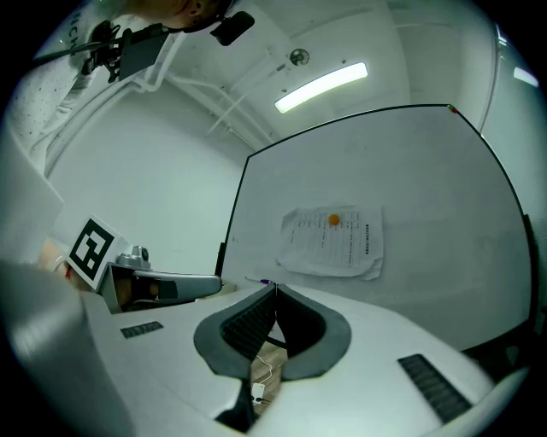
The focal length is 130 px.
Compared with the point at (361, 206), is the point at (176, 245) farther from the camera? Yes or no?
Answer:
Yes
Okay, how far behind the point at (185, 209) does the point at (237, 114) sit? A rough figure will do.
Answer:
Around 0.4 m deeper.
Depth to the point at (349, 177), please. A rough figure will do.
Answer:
Somewhere near 0.4 m.
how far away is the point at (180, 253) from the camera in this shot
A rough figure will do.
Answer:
Its depth is about 1.5 m.
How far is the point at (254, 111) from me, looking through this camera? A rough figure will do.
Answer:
Around 2.1 m.
